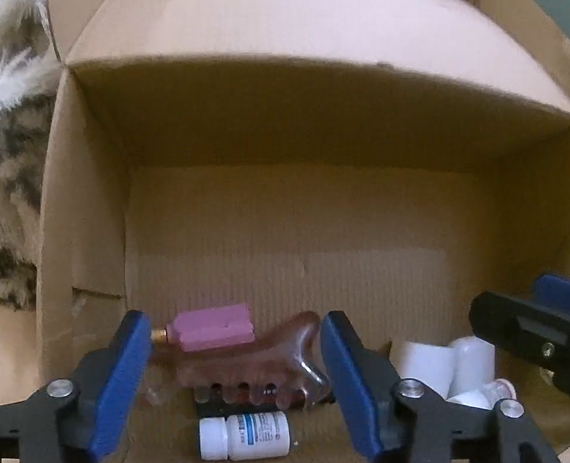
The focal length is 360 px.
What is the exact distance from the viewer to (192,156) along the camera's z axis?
200 mm

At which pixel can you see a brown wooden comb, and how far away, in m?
[263, 366], 0.188 m

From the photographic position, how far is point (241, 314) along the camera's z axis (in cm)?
19.1

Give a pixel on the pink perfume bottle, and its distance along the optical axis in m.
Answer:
[211,331], 0.180 m

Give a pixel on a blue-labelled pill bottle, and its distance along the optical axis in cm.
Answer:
(244,435), 16.7 cm

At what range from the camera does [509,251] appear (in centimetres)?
24.4

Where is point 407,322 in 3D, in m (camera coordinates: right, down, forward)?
(0.080, 0.058, 0.221)

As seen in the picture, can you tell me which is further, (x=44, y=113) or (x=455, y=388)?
(x=455, y=388)

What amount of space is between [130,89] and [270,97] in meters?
0.059

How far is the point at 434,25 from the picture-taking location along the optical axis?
0.574 ft

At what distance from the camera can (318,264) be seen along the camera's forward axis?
217mm

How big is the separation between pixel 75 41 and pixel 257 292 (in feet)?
0.527

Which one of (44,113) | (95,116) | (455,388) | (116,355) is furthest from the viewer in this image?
(455,388)

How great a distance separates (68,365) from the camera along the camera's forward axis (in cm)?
10.5

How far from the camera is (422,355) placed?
0.193 meters

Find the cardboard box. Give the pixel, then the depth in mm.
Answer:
(299,233), 219 mm

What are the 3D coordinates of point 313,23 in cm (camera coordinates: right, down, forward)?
(1.6, -9.2, 14.4)

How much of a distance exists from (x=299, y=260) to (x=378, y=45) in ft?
0.418

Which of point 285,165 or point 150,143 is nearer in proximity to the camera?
point 150,143

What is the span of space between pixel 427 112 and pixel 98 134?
157 mm

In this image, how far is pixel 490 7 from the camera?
0.747 feet
